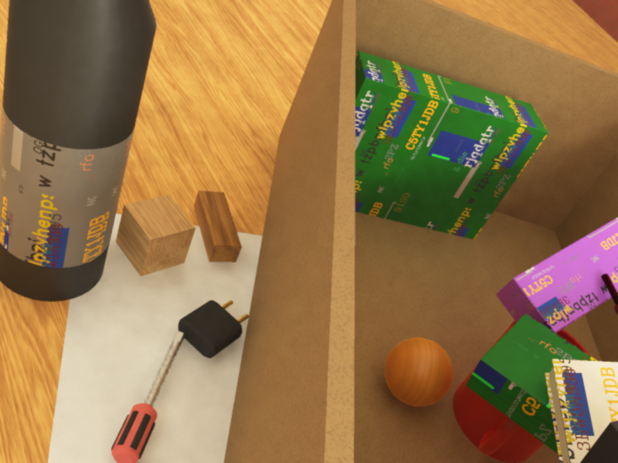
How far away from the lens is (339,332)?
30.5 cm

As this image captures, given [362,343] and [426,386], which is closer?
[426,386]

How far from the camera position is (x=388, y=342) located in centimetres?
62.4

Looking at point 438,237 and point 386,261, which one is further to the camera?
point 438,237

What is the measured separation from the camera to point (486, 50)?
0.730 metres

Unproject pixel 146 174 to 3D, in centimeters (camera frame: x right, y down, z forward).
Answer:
(-16.8, -5.9, 68.5)

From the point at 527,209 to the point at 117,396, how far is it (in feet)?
1.926

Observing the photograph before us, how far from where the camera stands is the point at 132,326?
0.540 m

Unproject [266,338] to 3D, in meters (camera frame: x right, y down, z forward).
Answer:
(-0.030, 0.075, 0.466)

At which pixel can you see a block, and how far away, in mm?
(217, 227), 629 mm

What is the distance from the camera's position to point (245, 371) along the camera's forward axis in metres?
0.512

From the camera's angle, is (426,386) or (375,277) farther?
(375,277)

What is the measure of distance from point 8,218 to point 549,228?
2.203ft

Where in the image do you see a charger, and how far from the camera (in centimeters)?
[211,328], 54.1 centimeters

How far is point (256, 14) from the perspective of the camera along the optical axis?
1.069 meters

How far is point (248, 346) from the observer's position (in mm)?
538

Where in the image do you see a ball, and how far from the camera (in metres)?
(418, 372), 0.541 metres

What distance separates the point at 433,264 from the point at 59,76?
46.4cm

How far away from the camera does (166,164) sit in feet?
2.323

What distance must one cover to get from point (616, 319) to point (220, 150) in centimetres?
47.3
